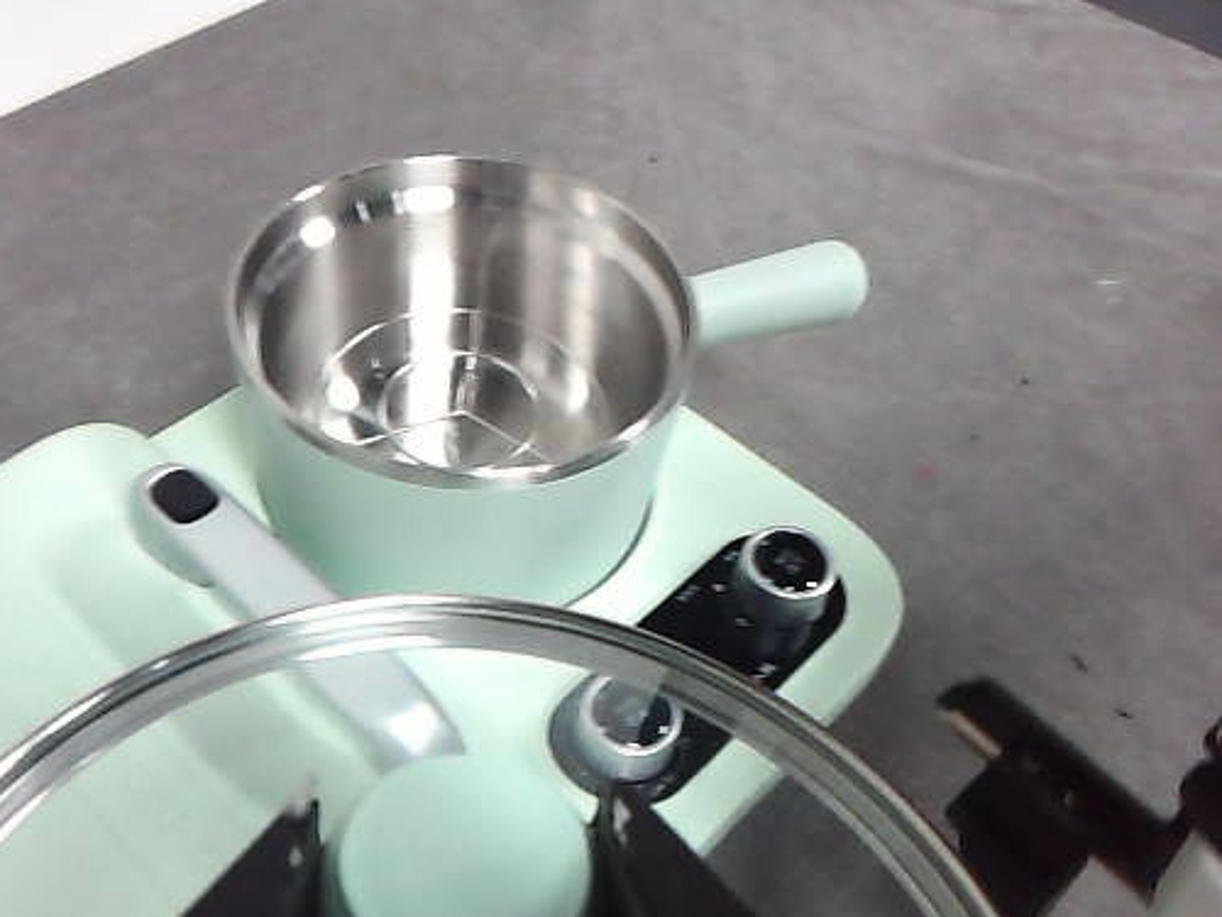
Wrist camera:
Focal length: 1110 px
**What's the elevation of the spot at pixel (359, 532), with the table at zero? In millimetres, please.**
101 mm.

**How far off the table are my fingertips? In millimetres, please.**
272 mm.

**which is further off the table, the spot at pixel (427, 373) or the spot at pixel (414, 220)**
The spot at pixel (414, 220).

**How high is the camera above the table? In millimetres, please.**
390 mm.

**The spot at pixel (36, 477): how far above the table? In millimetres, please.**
87 mm.

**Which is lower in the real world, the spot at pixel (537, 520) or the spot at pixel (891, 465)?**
The spot at pixel (891, 465).

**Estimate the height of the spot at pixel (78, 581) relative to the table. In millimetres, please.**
88 mm.

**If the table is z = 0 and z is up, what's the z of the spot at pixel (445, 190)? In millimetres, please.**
138 mm.

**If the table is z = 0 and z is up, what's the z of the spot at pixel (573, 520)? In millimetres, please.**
108 mm.

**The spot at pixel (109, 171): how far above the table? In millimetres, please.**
0 mm.

